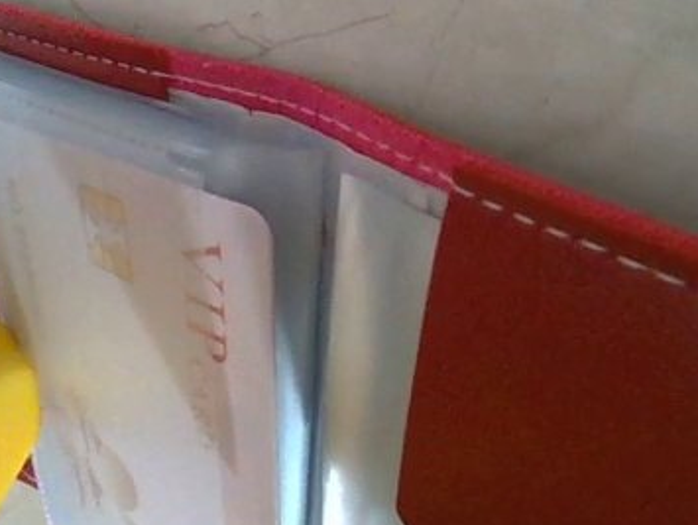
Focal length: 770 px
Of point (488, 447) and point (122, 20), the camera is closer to point (488, 447).
